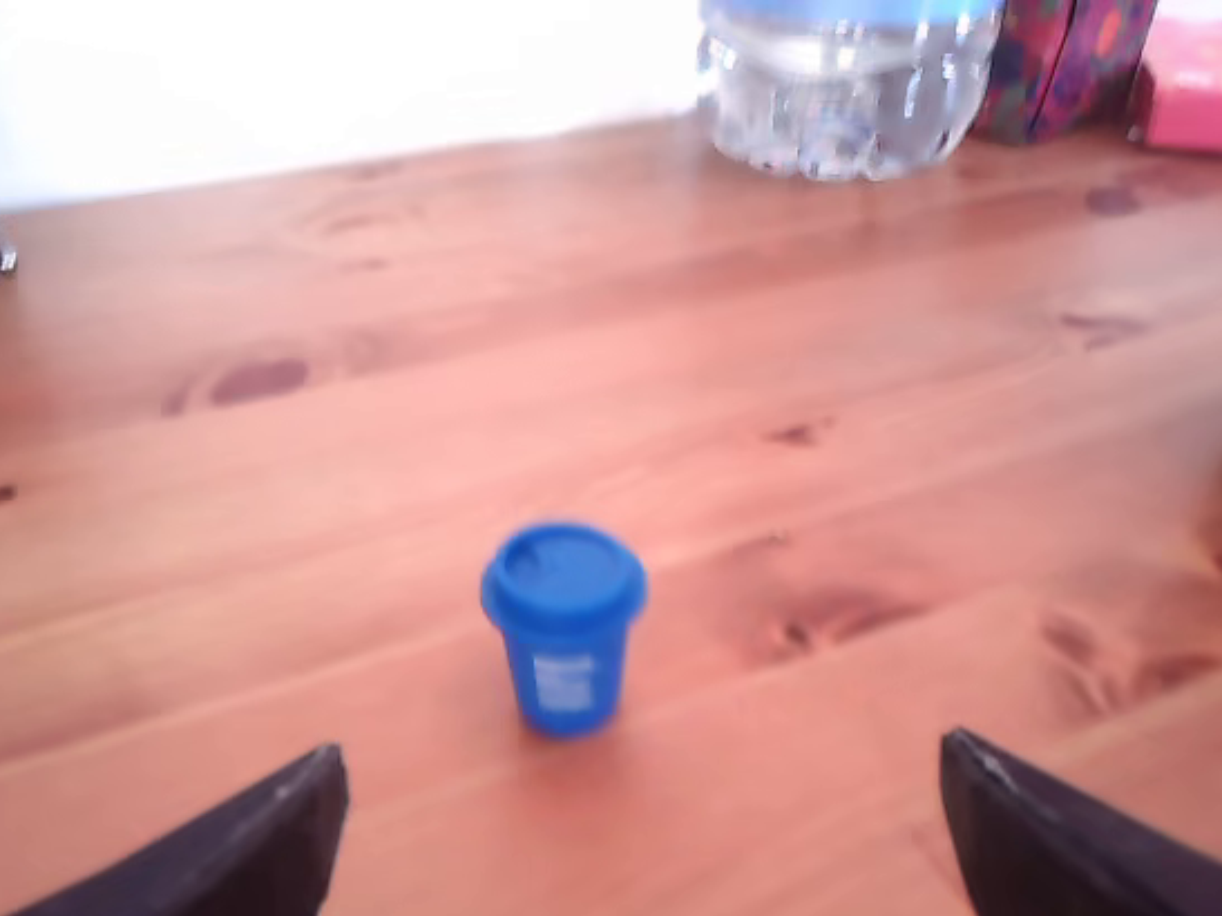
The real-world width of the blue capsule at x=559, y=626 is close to 3.1cm.
